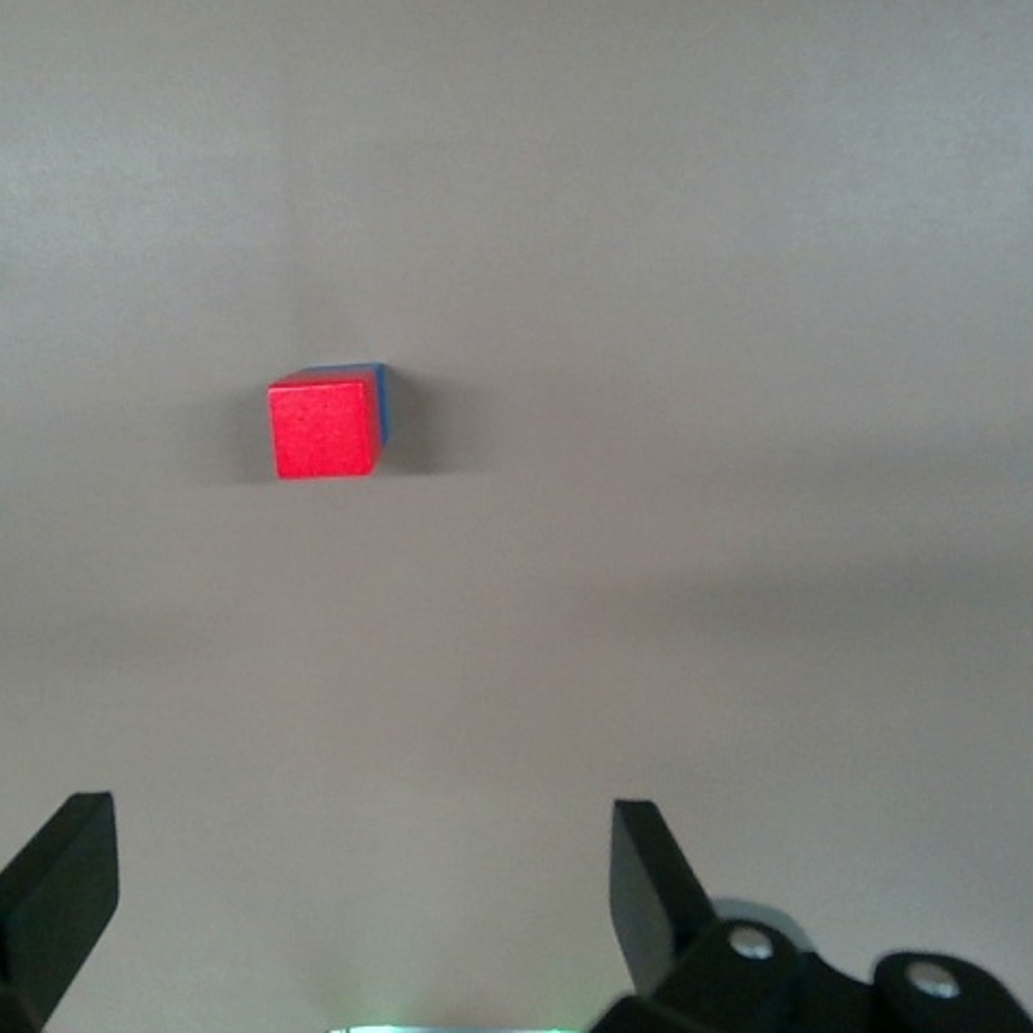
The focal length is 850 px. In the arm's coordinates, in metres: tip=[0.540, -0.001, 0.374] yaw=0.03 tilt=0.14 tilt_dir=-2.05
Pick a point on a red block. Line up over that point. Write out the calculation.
Red block: pixel (323, 426)
Going straight down, the gripper lands at: (444, 469)
Gap right in the image: about -0.057 m
Gap up in the image: about 0.041 m
Image right, in the arm's axes = (cos(yaw), sin(yaw)) = (cos(0.03), sin(0.03)) = (1.000, 0.030)
Image up, in the arm's axes = (-sin(yaw), cos(yaw)) = (-0.030, 1.000)
Move = gap right * image right + gap up * image up = -0.057 * (1.000, 0.030) + 0.041 * (-0.030, 1.000) = (-0.058, 0.039) m
New position = tip + move = (0.540, -0.001) + (-0.058, 0.039) = (0.482, 0.038) m
Distance to move = sqrt((-0.058)^2 + 0.039^2) = 0.070 m
Already lined up (within 0.02 m)? 0.070 >= 0.02, so no
